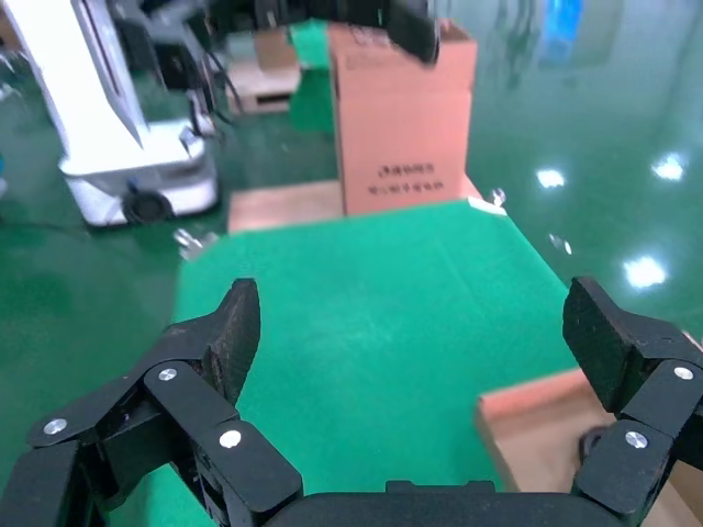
Question: Relative to the camera, is pixel (x=392, y=356) nearer than pixel (x=159, y=142)? Return a boolean.
Answer: true

Question: distance from pixel (x=225, y=209) to pixel (x=683, y=136)? Measure in m.
Answer: 2.41 metres

Question: If I drew a straight line from pixel (x=159, y=142) to pixel (x=479, y=316), how long would it be? Measure in m.
Answer: 1.87 metres

Question: Is pixel (x=479, y=316) or pixel (x=683, y=136) the nearer one?
Answer: pixel (x=479, y=316)

Question: Pixel (x=225, y=209) vs pixel (x=40, y=134): is the first one farther from the camera? Return a boolean.
Answer: false

